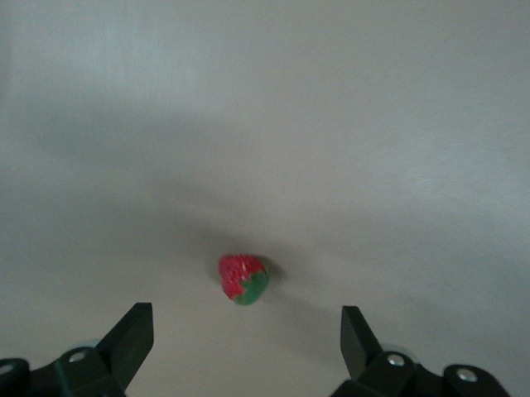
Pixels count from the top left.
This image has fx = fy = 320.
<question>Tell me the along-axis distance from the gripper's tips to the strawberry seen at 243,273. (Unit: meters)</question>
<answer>Approx. 0.037 meters.</answer>
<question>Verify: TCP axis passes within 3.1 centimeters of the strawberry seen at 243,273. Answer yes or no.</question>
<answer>Yes.</answer>
